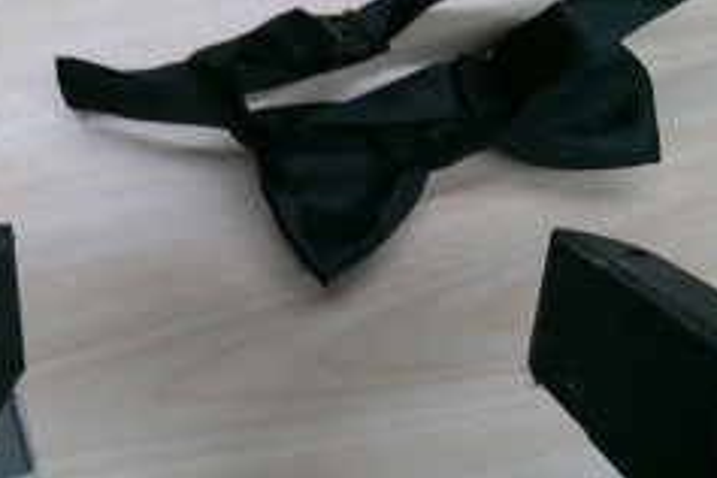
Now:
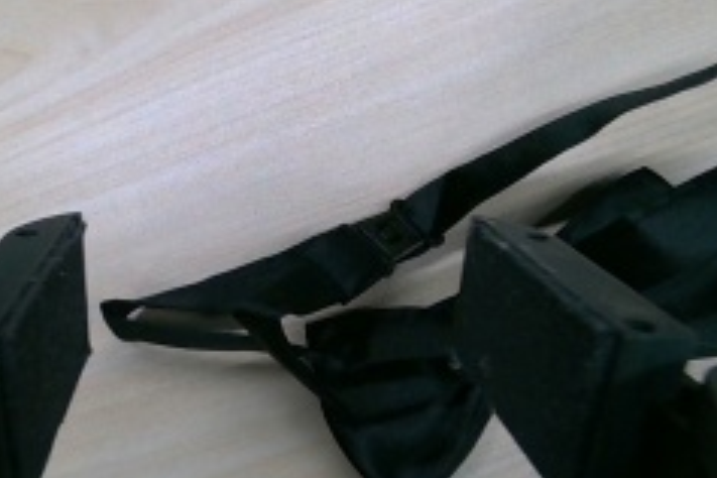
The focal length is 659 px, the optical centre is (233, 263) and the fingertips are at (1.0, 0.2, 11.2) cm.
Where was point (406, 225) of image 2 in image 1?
[358, 28]
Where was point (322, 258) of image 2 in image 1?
[281, 34]
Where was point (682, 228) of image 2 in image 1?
[600, 15]
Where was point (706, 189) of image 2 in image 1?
out of view
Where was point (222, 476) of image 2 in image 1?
[155, 250]
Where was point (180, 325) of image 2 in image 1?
[131, 96]
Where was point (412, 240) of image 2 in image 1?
[361, 40]
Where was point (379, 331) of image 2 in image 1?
[322, 109]
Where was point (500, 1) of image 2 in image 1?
out of view
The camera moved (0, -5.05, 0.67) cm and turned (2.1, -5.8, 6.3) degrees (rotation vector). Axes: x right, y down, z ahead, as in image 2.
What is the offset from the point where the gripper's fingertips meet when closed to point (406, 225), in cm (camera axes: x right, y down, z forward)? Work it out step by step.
Match in image 1: (358, 28)
Lens distortion: small
Corrected for the turn = (358, 28) rotated by (-2.1, 5.8, -6.3) degrees = (401, 34)
Parallax in y = 34 − 225 = -191 px
Pixels from centre = 34 − 263 = -229 px
Depth = (focal length × move down − pixels from centre × move ahead) ÷ parallax = (659 × (-5.05) − (-229) × 0.67) ÷ (-191) = (-3327.95 − (-153.43)) ÷ (-191) = -3174.52 ÷ (-191) = 16.6 cm
Right of the camera = (x − centre x) × depth ÷ focal length = (406 − 233) × 16.6 ÷ 659 = 4.4 cm
Down from the camera = (y − centre y) × depth ÷ focal length = (225 − 263) × 16.6 ÷ 659 = -1.0 cm
Offset = (right, down, depth) − fingertips = (4.4, -1.0, 16.6) − (1.0, 0.2, 11.2) = (3.4, -1.2, 5.4) cm
Between the fingers? no
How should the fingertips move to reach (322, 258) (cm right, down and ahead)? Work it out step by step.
Match in image 1: (281, 34)
Lens distortion: small
Corrected for the turn = (281, 34) rotated by (-2.1, 5.8, -6.3) degrees = (323, 51)
Parallax in y = 51 − 258 = -207 px
Pixels from centre = 51 − 263 = -212 px
Depth = (focal length × move down − pixels from centre × move ahead) ÷ parallax = (659 × (-5.05) − (-212) × 0.67) ÷ (-207) = (-3327.95 − (-142.04)) ÷ (-207) = -3185.91 ÷ (-207) = 15.4 cm
Right of the camera = (x − centre x) × depth ÷ focal length = (322 − 233) × 15.4 ÷ 659 = 2.1 cm
Down from the camera = (y − centre y) × depth ÷ focal length = (258 − 263) × 15.4 ÷ 659 = -0.1 cm
Offset = (right, down, depth) − fingertips = (2.1, -0.1, 15.4) − (1.0, 0.2, 11.2) = (1.1, -0.3, 4.2) cm
Between the fingers? no
